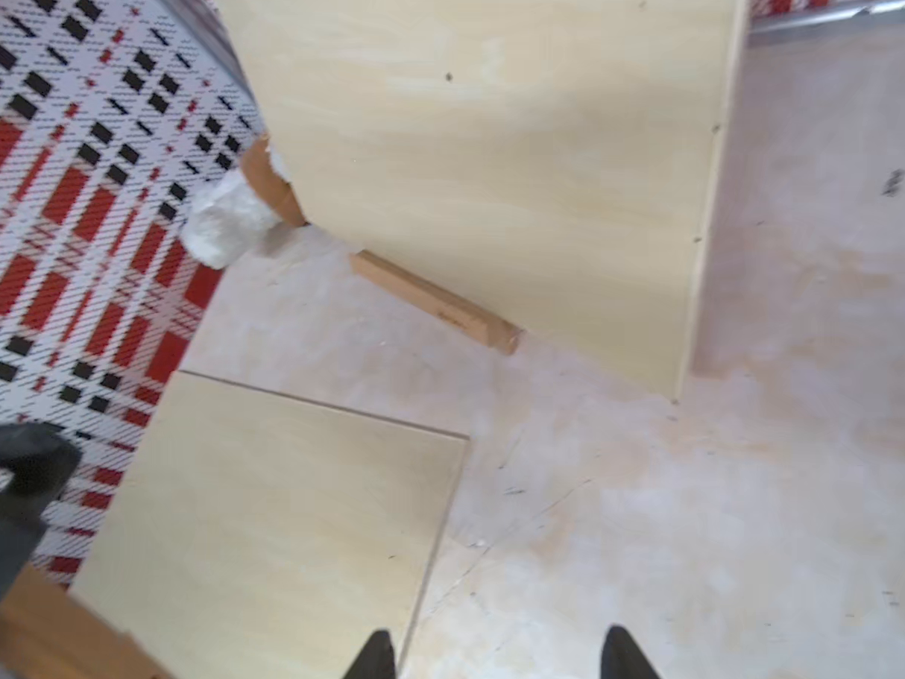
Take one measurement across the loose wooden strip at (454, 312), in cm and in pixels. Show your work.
Actual span ≈ 18.6 cm
Edges: (349, 260), (518, 344)
Span in pixels = √((518 - 349)² + (344 - 260)²) = 189 px
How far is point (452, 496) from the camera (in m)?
0.417
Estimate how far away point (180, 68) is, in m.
0.683
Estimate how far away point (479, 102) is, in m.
0.286
